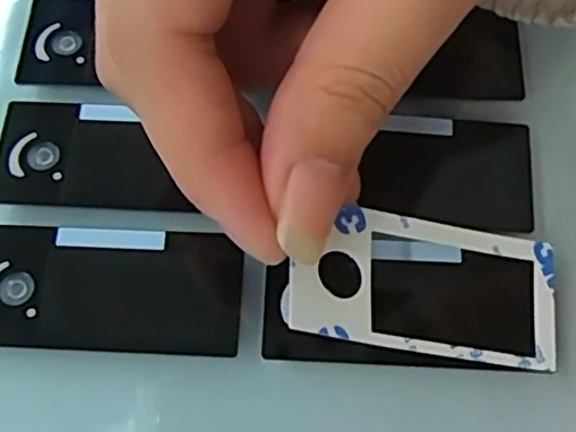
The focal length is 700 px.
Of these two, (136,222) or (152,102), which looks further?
(136,222)

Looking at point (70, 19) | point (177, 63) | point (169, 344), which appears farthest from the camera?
point (70, 19)

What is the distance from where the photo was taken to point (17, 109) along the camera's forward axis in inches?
6.68

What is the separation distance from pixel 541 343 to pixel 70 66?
0.418 ft

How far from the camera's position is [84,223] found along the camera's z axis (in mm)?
157

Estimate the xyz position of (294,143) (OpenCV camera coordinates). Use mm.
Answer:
(1, -13, 122)

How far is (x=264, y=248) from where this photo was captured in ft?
0.410

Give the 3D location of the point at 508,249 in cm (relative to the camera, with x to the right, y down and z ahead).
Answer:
(4.6, 0.7, 14.9)

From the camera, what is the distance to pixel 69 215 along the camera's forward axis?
0.518 feet

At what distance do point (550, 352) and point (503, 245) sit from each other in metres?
0.023

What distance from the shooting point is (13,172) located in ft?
0.533

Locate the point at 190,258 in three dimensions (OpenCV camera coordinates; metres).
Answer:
(-0.021, 0.009, 0.154)

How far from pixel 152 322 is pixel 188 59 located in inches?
2.37

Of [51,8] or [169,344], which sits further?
[51,8]

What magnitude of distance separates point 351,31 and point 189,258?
0.063m

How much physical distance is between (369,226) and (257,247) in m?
0.026

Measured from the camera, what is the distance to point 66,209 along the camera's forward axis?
0.159m

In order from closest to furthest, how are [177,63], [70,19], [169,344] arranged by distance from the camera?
1. [177,63]
2. [169,344]
3. [70,19]

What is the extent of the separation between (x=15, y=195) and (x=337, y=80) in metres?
0.084

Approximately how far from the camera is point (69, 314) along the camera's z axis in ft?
0.486

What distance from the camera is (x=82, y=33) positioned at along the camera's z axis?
0.180 metres

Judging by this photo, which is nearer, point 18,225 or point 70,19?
point 18,225

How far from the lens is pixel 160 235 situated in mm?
156
